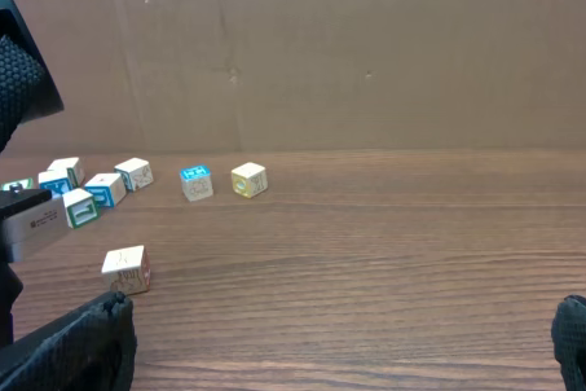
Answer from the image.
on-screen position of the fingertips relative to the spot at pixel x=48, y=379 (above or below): above
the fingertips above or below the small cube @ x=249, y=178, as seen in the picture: below
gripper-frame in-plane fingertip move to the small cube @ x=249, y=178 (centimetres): left: 13, down: 15
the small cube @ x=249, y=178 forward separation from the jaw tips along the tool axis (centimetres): 37
